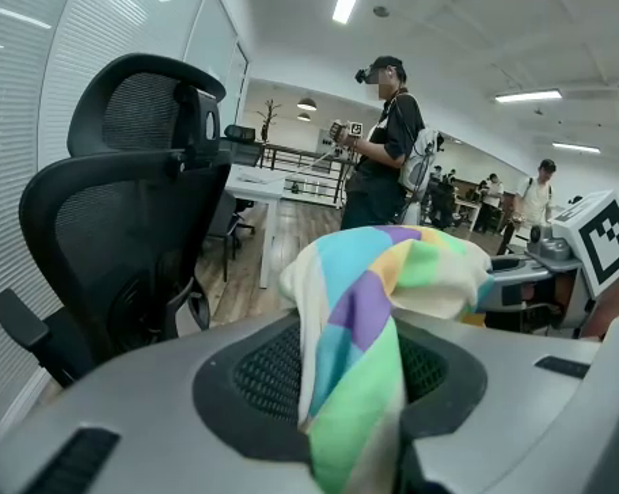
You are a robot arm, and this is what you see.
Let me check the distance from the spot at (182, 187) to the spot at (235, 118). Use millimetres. My estimate is 3230 millimetres.
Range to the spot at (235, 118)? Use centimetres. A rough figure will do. Estimated at 281 centimetres.
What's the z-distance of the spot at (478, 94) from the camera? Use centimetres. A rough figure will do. Looks like 272 centimetres.
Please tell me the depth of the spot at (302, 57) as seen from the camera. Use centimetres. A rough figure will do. Roughly 253 centimetres from the viewpoint.
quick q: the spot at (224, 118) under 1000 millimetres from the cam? Nope
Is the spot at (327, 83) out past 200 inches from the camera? Nope
